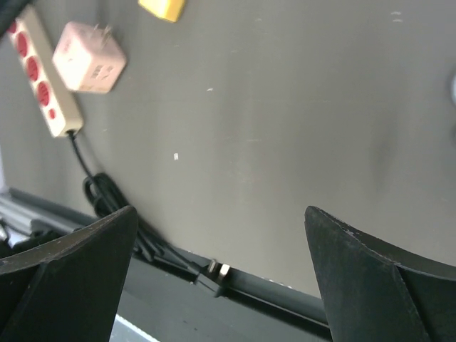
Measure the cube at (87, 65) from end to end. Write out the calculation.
Real span ≈ 7.9 cm
Endpoints: (81, 90), (97, 28)
Span in the image = √((97 − 81)² + (90 − 28)²) = 64 px
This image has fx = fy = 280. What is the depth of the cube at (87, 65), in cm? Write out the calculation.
Distance = focal length × real span ÷ span in the image = 280 × 7.9 ÷ 64 = 34.6 cm
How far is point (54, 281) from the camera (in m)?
0.076
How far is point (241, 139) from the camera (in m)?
0.282
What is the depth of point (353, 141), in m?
0.225
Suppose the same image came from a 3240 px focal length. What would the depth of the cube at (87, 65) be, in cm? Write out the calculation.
Distance = focal length × real span ÷ span in the image = 3240 × 7.9 ÷ 64 = 399.9 cm
